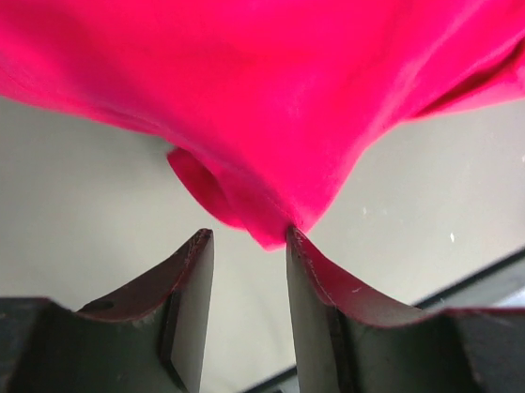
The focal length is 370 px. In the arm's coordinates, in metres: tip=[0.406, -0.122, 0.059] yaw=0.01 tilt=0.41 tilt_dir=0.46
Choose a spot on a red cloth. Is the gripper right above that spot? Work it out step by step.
Red cloth: pixel (271, 70)
Going straight down, the gripper lands at: (243, 228)
Offset right in the image ≈ 0.022 m
Offset up in the image ≈ 0.056 m
Image right, in the arm's axes = (cos(yaw), sin(yaw)) = (cos(0.01), sin(0.01)) = (1.000, 0.010)
Image up, in the arm's axes = (-sin(yaw), cos(yaw)) = (-0.010, 1.000)
Move = offset right * image right + offset up * image up = 0.022 * (1.000, 0.010) + 0.056 * (-0.010, 1.000) = (0.021, 0.056) m
New position = tip + move = (0.406, -0.122) + (0.021, 0.056) = (0.427, -0.066) m
Distance to move = sqrt(0.021^2 + 0.056^2) = 0.060 m
Lined up (within 0.02 m)? 0.060 >= 0.02, so no
